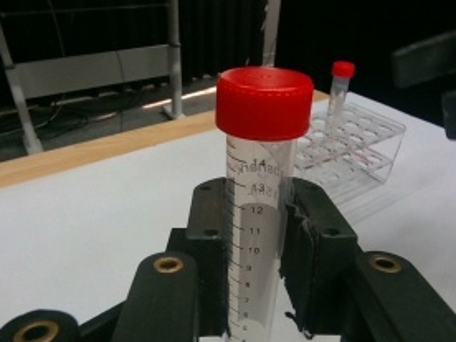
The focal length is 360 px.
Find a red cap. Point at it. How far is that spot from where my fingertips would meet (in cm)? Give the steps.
Where the fingertips would meet: at (252, 221), depth ≈ 11.4 cm
Red cap: at (263, 93), depth ≈ 6.9 cm
Forward = object depth − fingertip depth = 6.9 − 11.4 = -4.5 cm
Right of the fingertips ≈ -0.2 cm
Down from the fingertips ≈ -2.7 cm
Distance = √(forward² + right² + down²) = √((-4.5)² + (-0.2)² + (-2.7)²) = 5.3 cm
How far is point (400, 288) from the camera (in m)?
0.065
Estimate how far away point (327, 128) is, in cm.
37.9
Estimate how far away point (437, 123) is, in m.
0.968
